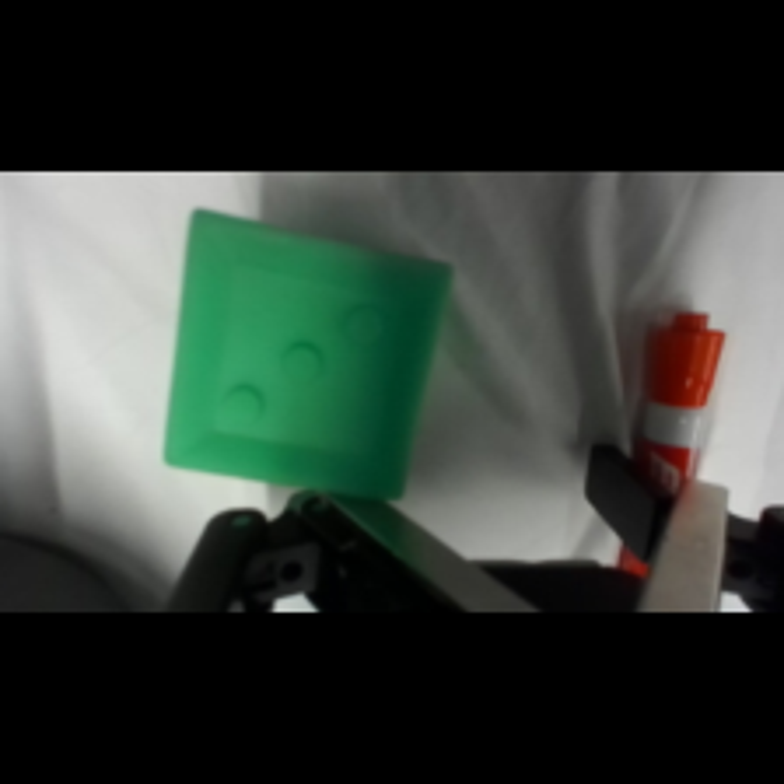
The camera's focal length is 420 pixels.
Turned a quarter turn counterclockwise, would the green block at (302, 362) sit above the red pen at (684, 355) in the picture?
No
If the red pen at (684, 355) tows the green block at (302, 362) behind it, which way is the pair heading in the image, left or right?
Right
